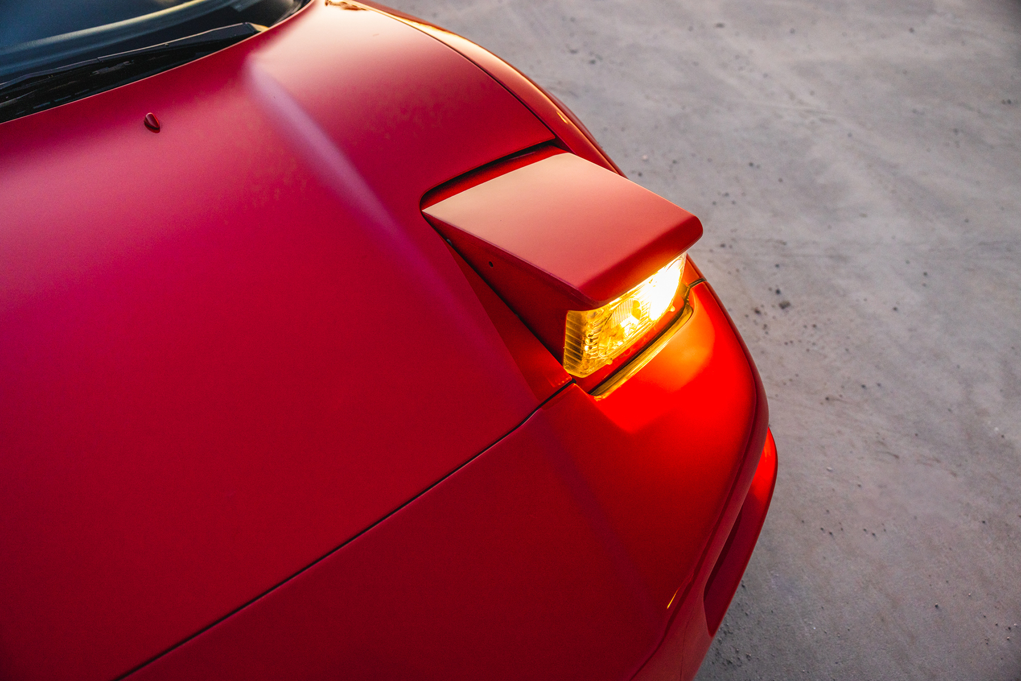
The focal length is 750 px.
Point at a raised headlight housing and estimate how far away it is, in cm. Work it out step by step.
Pixel: (619, 322)
Edges: (564, 364), (683, 271)
Span in pixels = √((683 − 564)² + (364 − 271)²) = 151 px
Actual span ≈ 19.0 cm
Distance = focal length × actual span ÷ span in pixels = 750 × 19.0 ÷ 151 = 94.4 cm
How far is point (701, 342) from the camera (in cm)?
107.7
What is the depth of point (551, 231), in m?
0.906
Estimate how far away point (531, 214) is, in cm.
94.1
